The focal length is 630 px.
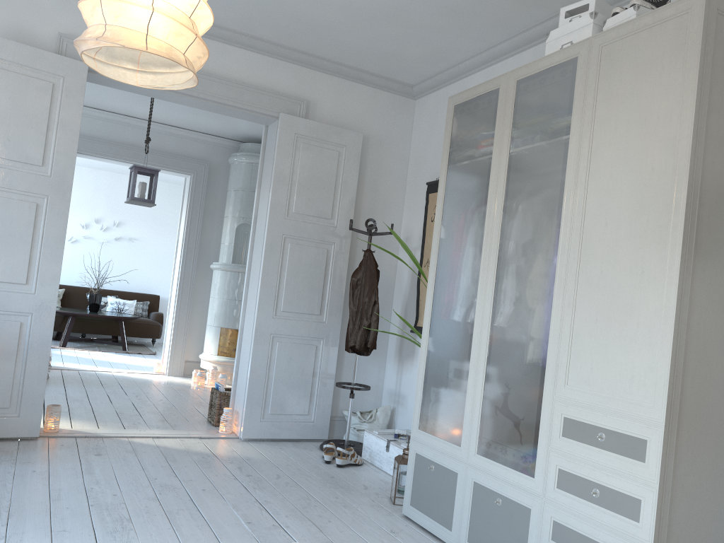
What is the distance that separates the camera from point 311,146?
15.1ft

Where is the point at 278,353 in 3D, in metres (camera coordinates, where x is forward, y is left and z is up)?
(4.50, 0.60, -0.50)

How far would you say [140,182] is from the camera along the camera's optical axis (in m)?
5.42

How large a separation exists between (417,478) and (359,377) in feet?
5.97

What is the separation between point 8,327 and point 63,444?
78cm

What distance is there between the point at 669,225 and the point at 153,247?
10.0 metres

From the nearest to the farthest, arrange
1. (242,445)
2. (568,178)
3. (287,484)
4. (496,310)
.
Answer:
(568,178) → (287,484) → (242,445) → (496,310)

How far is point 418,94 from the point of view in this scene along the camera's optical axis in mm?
4987

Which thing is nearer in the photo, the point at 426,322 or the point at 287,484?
the point at 426,322

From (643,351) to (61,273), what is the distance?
397 inches

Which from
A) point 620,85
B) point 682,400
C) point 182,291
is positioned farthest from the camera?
point 182,291

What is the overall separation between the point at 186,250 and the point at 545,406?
5.57 m

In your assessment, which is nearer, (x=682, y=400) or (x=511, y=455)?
(x=682, y=400)

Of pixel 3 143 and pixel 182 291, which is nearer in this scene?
pixel 3 143

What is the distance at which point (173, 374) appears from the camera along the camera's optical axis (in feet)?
23.5

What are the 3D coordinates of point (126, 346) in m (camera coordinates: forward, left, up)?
(9.12, 3.42, -0.93)

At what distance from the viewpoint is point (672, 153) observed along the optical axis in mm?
2050

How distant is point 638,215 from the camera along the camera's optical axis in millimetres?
2138

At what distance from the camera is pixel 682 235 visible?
6.48 feet

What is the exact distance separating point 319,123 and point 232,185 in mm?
2747

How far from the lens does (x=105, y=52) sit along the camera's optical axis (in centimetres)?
175

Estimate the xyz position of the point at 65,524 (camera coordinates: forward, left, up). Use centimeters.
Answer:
(260, 123, -100)

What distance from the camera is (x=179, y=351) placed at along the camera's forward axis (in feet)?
23.6
